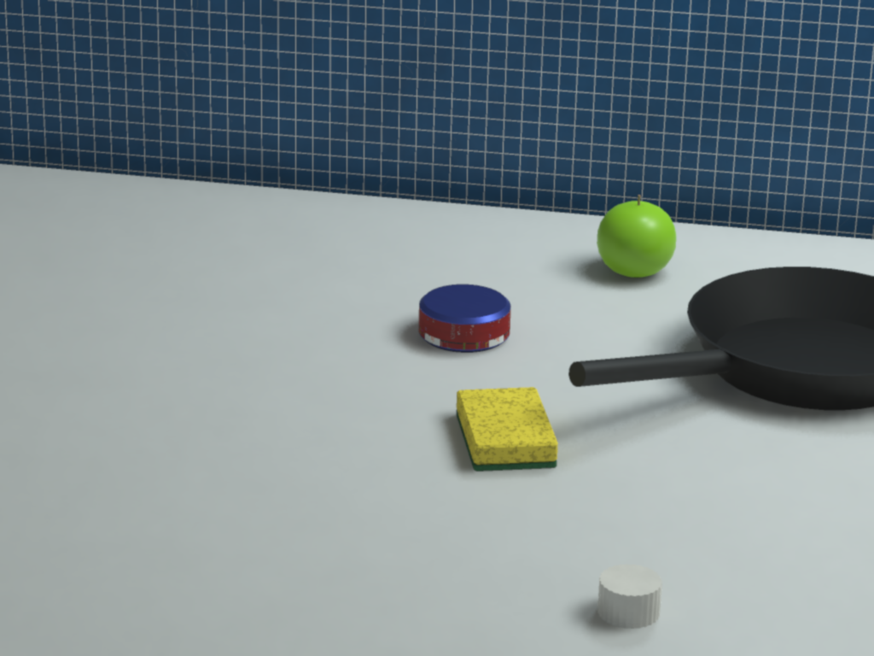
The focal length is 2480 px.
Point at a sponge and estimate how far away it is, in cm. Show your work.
Pixel: (506, 429)
Edge pixels: (461, 431), (551, 427)
Size in pixels = √((551 - 461)² + (431 - 427)²) = 90 px
Actual size ≈ 7.7 cm
Distance = focal length × actual size / size in pixels = 2480 × 7.7 / 90 = 212.2 cm
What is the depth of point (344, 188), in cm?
266.0
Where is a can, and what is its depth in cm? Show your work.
Pixel: (464, 318)
Edge pixels: (419, 316), (510, 320)
Size in pixels = √((510 - 419)² + (320 - 316)²) = 91 px
Actual size ≈ 8.3 cm
Distance = focal length × actual size / size in pixels = 2480 × 8.3 / 91 = 226.2 cm
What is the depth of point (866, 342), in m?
2.30
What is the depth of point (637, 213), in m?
2.40
